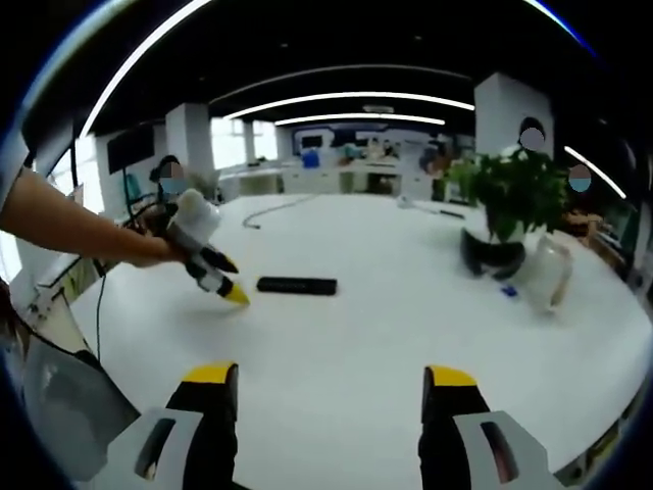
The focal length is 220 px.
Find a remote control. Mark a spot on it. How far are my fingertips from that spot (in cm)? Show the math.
Where the fingertips would meet: at (346, 350), depth ≈ 12.8 cm
Remote control: at (296, 286), depth ≈ 38.3 cm
Ahead = object depth - fingertip depth = 38.3 - 12.8 = 25.5 cm
Right of the fingertips ≈ -6.9 cm
Down from the fingertips ≈ -1.2 cm
Straight-line distance = √(ahead² + right² + down²) = √(25.5² + (-6.9)² + (-1.2)²) = 26.4 cm
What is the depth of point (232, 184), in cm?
252.2
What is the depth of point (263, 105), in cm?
361.0
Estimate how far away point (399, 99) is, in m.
3.61
